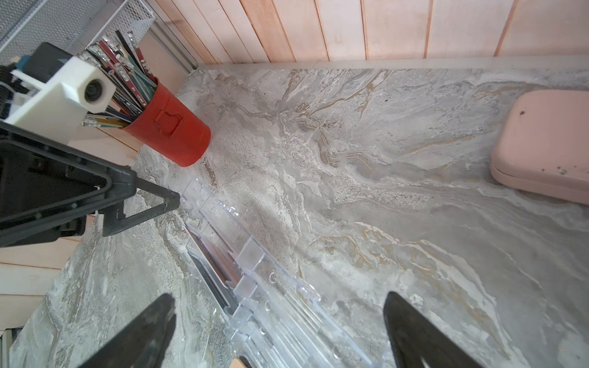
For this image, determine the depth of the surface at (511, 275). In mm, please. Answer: 170 millimetres
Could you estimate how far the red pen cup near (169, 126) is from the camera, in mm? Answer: 333 millimetres
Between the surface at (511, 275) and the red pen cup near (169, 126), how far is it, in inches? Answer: 16.7 inches
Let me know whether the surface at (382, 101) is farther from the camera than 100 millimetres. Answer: Yes
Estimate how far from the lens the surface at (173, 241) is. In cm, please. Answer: 33.1 centimetres
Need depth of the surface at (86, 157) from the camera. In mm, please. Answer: 118 millimetres
